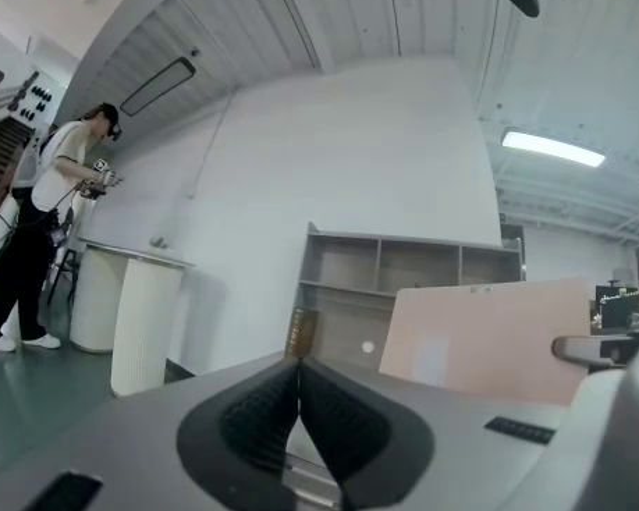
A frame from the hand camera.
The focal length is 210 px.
Q1. How far apart, point to point, are the spot at pixel (404, 91) and the spot at pixel (256, 160)?
A: 1.0ft
B: 1.9ft
C: 3.6ft
A1. C

Q2. Let me know the depth of the spot at pixel (234, 198).
A: 8.4ft
B: 4.2ft
A2. B

Q3. Find which of the spot at pixel (233, 276) and the spot at pixel (256, 160) lies farther from the camera.
A: the spot at pixel (256, 160)
B: the spot at pixel (233, 276)
A3. A

Q4. i need the depth for the spot at pixel (234, 159)
A: 4.6ft
B: 17.1ft
C: 8.8ft
A4. A

Q5. I want to know how far the spot at pixel (432, 226) is from the camera.
A: 5.3ft
B: 16.7ft
C: 9.4ft
D: 3.0ft
A5. D

Q6. In this image, which is closer: the spot at pixel (404, 91) or the spot at pixel (216, 151)?
A: the spot at pixel (404, 91)
B: the spot at pixel (216, 151)
A6. A

